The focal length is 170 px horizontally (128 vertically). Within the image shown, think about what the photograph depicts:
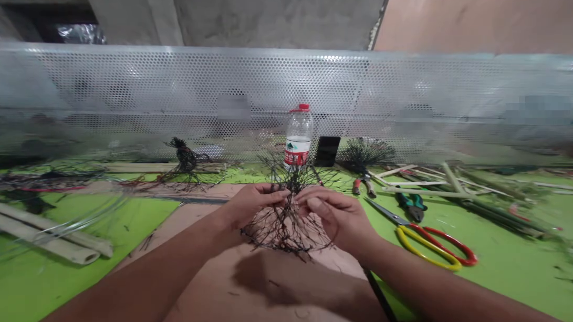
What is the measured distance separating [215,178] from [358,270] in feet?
1.658

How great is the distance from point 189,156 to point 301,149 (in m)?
0.401

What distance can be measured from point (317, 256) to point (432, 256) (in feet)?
0.704

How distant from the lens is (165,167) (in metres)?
0.615

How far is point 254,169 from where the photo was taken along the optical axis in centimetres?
67.2

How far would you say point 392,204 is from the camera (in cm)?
47.5

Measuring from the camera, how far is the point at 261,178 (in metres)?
0.605

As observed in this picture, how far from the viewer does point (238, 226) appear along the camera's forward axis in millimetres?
276

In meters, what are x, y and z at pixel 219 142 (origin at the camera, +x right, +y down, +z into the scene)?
(-0.469, -0.167, 1.117)

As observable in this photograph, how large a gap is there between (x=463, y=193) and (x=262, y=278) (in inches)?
25.01

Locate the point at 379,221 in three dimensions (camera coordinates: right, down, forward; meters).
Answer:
(0.219, 0.191, 0.400)

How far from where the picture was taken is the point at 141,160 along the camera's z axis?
0.713m

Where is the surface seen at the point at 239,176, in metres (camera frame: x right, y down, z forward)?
(-0.179, 0.079, 0.605)

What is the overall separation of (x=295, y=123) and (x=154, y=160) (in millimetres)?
672

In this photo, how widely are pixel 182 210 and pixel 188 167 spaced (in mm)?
227

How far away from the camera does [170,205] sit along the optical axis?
0.423 meters

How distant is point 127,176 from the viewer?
56.8 centimetres

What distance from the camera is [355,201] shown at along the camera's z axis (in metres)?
0.239
